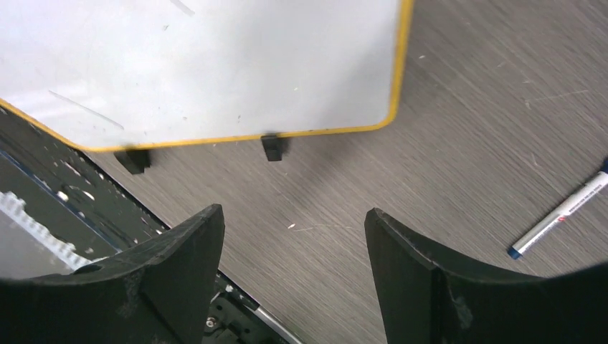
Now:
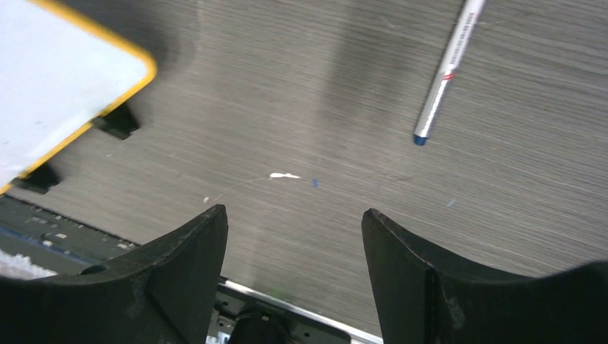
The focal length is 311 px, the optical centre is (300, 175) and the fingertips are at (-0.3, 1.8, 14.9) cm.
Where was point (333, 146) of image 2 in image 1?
[439, 229]
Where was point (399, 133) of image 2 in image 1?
[496, 241]
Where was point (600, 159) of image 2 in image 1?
out of view
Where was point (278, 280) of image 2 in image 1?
[315, 325]
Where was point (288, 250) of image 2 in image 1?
[343, 300]
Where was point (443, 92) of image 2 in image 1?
[551, 227]
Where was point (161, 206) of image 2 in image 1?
[237, 213]
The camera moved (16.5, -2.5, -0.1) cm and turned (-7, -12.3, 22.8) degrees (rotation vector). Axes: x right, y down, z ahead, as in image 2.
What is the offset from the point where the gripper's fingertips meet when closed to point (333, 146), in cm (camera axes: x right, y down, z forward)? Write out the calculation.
In image 1: (439, 229)
Lens distortion: small
Without the rotation = (439, 229) rotated by (7, 12.3, -22.8) degrees = (531, 116)
Disparity in x = 531 - 333 = 198 px
Pixels from centre = 531 - 300 = 231 px
Depth = (focal length * move right - pixels from centre * move ahead) / disparity = (311 * 16.5 - 231 * (-0.1)) / 198 = (5131.5 - (-23.1)) / 198 = 5154.6 / 198 = 26.0 cm
Right of the camera = (x - centre x) * depth / focal length = (333 - 300) * 26.0 / 311 = 2.8 cm
Down from the camera = (y - centre y) * depth / focal length = (146 - 175) * 26.0 / 311 = -2.4 cm
Offset = (right, down, depth) - fingertips = (2.8, -2.4, 26.0) - (-0.3, 1.8, 14.9) = (3.1, -4.2, 11.1) cm
Is that point where the fingertips would close? no
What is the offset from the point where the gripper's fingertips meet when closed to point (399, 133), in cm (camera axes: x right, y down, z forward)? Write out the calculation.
In image 1: (496, 241)
Lens distortion: small
Without the rotation = (496, 241) rotated by (7, 12.3, -22.8) degrees = (609, 101)
Disparity in x = 609 - 399 = 210 px
Pixels from centre = 609 - 300 = 309 px
Depth = (focal length * move right - pixels from centre * move ahead) / disparity = (311 * 16.5 - 309 * (-0.1)) / 210 = (5131.5 - (-30.9)) / 210 = 5162.4 / 210 = 24.6 cm
Right of the camera = (x - centre x) * depth / focal length = (399 - 300) * 24.6 / 311 = 7.8 cm
Down from the camera = (y - centre y) * depth / focal length = (133 - 175) * 24.6 / 311 = -3.3 cm
Offset = (right, down, depth) - fingertips = (7.8, -3.3, 24.6) - (-0.3, 1.8, 14.9) = (8.1, -5.1, 9.7) cm
Is that point where the fingertips would close? no
